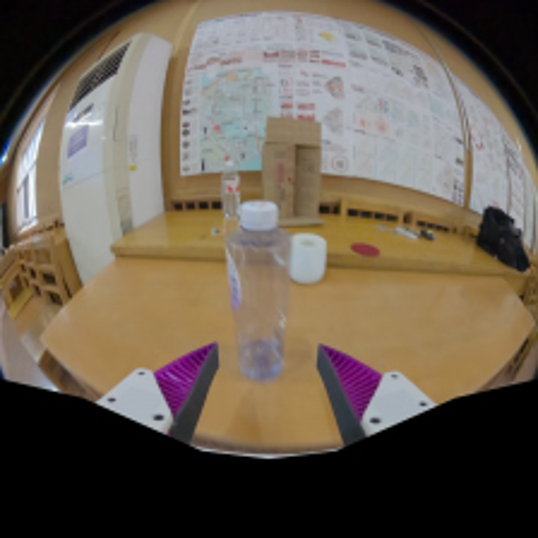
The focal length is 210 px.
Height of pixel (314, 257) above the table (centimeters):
7.2
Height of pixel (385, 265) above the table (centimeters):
1.7
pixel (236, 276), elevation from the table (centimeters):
17.1
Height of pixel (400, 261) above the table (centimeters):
3.3
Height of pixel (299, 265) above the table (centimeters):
4.9
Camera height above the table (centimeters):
27.0
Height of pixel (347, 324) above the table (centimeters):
0.0
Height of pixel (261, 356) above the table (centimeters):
6.0
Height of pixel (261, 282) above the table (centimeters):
16.7
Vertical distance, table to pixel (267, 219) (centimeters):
22.1
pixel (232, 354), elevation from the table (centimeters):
0.0
